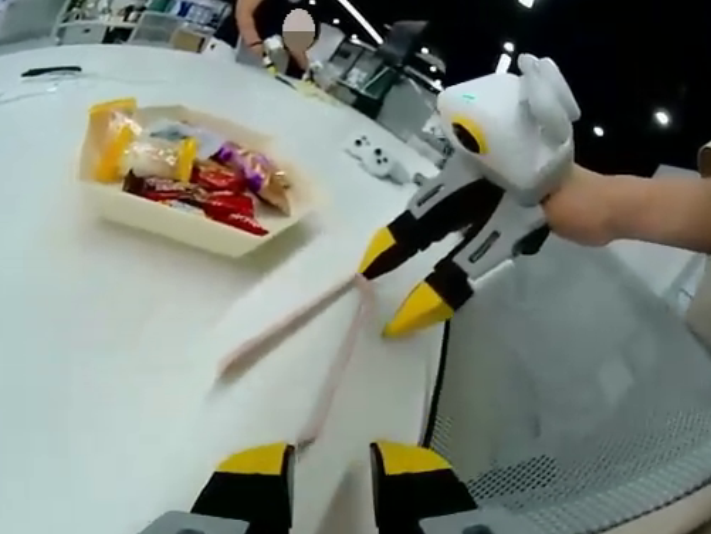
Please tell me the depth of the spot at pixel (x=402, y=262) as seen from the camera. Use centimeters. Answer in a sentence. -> Seen from the camera, the spot at pixel (x=402, y=262) lies at a depth of 22.9 cm.
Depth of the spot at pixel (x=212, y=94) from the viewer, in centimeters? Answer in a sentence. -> In camera coordinates, the spot at pixel (x=212, y=94) has a depth of 44.7 cm.
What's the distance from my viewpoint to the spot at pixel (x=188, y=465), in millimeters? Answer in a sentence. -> The spot at pixel (x=188, y=465) lies at roughly 84 mm from the camera.
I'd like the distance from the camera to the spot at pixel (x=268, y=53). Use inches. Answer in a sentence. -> The spot at pixel (x=268, y=53) has a depth from the camera of 46.1 in.
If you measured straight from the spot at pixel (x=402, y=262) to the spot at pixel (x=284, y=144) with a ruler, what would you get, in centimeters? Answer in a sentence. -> Measured in 3D, the distance from the spot at pixel (x=402, y=262) to the spot at pixel (x=284, y=144) is 29.3 cm.
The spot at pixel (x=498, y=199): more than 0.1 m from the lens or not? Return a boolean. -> true
